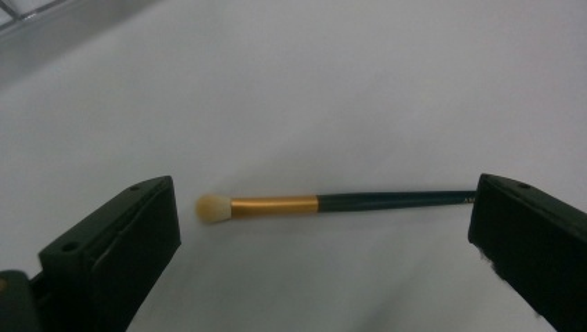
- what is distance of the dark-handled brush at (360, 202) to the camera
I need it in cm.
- 13.1 cm.
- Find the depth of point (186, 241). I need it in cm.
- 12.1 cm.
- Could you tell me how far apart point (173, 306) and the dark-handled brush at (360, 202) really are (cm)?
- 8.7 cm.
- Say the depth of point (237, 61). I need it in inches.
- 5.3 in.
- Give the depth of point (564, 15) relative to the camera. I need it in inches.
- 6.7 in.
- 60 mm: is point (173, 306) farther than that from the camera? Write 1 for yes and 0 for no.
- 1
